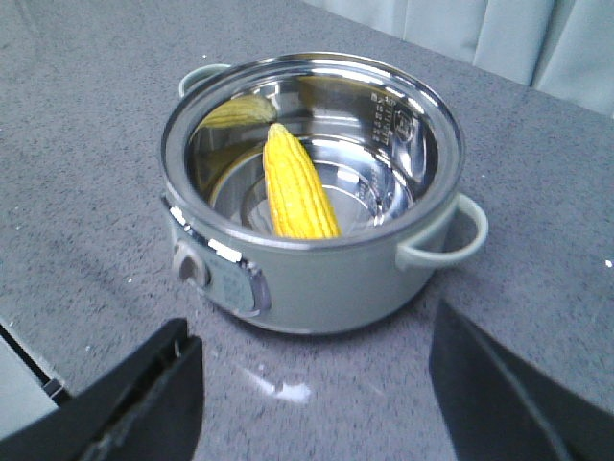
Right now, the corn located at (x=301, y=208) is twenty-six centimetres from the gripper tips.
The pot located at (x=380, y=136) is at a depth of forty-six centimetres.
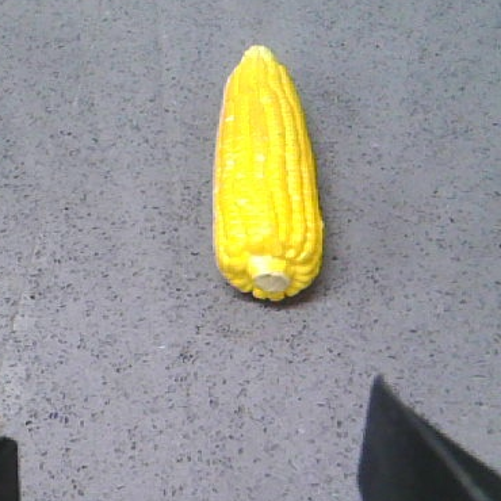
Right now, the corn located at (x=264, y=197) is twenty centimetres from the gripper tips.
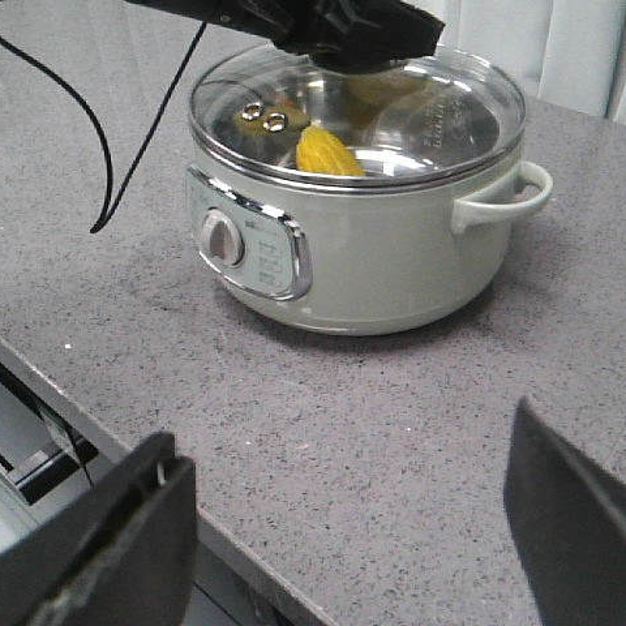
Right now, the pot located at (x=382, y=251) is twenty-nine centimetres from the gripper tips.
